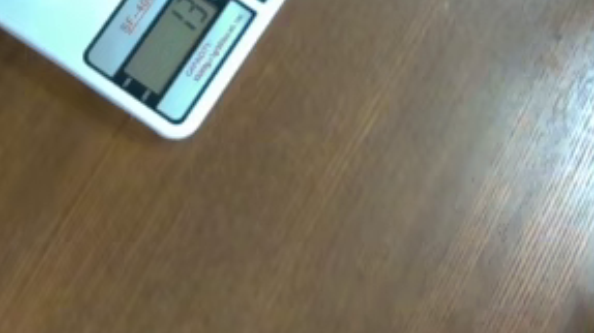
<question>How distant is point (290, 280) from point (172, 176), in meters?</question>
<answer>0.074 metres</answer>
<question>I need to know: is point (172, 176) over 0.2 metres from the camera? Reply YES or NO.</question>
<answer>YES</answer>
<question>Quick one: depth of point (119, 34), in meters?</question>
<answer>0.302 metres</answer>
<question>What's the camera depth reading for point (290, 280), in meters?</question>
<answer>0.323 metres</answer>
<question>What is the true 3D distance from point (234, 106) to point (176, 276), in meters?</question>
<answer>0.087 metres</answer>
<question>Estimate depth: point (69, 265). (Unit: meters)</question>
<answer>0.304 metres</answer>
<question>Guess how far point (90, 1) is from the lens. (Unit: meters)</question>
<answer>0.300 metres</answer>
